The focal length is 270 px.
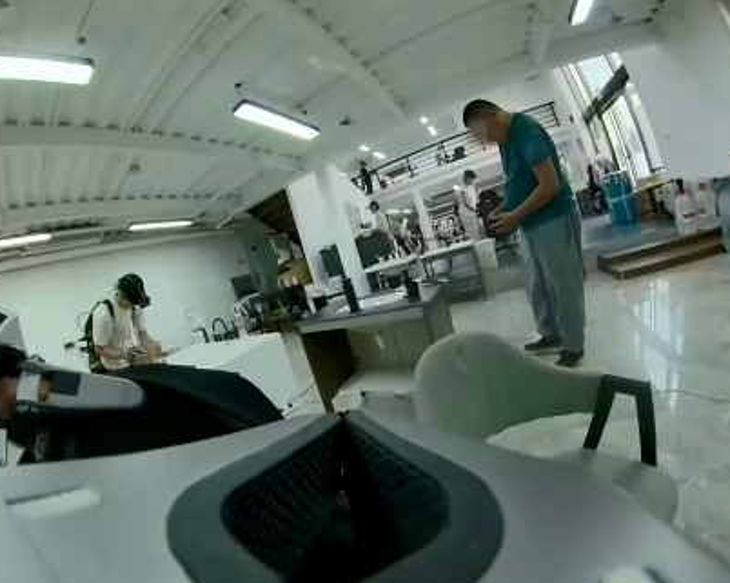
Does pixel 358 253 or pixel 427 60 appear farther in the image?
pixel 358 253

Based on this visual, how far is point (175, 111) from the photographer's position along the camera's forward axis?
198.5 cm

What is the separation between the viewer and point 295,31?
151.1 cm

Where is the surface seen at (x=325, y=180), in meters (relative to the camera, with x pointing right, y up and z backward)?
(-0.613, 1.780, -4.177)

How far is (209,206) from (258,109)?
3.267 m

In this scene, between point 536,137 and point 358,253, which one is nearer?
point 536,137

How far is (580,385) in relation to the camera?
57.3 centimetres

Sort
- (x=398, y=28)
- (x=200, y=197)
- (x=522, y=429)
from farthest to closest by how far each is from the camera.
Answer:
(x=200, y=197) > (x=398, y=28) > (x=522, y=429)

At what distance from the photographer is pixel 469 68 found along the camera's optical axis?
2.775 m

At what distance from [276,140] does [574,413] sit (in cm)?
407.6

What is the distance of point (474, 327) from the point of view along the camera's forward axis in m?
2.730

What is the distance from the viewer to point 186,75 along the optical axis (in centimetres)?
161.7

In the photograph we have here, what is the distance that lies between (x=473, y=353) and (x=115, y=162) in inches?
151.93

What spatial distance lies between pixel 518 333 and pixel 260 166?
386.5 cm

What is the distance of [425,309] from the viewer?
1249 mm

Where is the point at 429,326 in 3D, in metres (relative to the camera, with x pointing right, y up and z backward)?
(0.296, -0.159, -1.252)

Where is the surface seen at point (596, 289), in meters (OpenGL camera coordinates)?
(2.430, -0.004, -2.458)

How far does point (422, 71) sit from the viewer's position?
2697 millimetres

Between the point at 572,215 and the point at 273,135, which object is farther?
the point at 273,135

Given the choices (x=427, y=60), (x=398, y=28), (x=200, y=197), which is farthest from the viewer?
(x=200, y=197)

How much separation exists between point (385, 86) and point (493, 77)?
144.1cm

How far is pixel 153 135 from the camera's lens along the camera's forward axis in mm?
2140

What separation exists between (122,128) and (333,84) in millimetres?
2228
